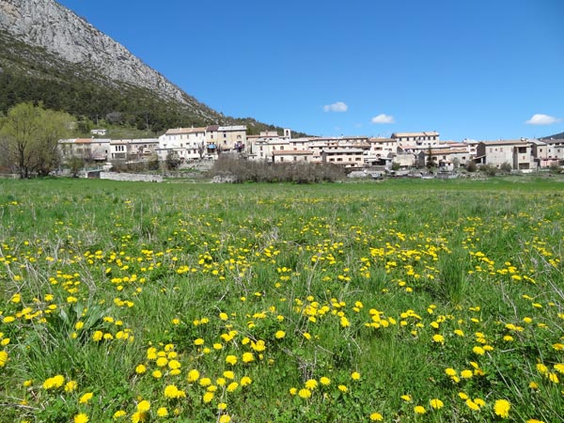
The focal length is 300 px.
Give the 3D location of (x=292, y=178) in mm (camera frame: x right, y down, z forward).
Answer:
(2487, -7678, 68938)

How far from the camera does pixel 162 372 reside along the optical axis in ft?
8.43

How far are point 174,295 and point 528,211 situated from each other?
13.8 metres

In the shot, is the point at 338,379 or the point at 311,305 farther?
the point at 311,305

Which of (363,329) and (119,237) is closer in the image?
(363,329)

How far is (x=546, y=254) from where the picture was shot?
18.2ft

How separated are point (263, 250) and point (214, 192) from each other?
67.4 feet

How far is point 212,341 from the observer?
9.87 feet

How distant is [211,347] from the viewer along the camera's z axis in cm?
293

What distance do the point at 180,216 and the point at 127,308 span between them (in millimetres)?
6232

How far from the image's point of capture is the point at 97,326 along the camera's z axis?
9.71 ft

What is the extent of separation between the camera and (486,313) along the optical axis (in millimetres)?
3604

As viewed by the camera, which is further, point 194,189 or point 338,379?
point 194,189

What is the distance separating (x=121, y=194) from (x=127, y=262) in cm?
1667

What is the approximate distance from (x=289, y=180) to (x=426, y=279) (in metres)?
66.1

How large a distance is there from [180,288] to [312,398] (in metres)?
2.27

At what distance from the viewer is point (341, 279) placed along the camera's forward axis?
4609mm

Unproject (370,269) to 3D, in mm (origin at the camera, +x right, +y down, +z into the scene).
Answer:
(1444, 940, 4871)

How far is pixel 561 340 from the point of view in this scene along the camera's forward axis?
2754 millimetres

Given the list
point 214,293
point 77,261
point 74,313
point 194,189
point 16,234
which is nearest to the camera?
point 74,313

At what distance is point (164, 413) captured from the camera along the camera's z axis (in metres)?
2.01

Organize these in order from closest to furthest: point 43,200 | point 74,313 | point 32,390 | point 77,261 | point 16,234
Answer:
point 32,390 < point 74,313 < point 77,261 < point 16,234 < point 43,200

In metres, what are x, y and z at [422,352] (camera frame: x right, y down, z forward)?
(1.32, 1.33, 2.82)
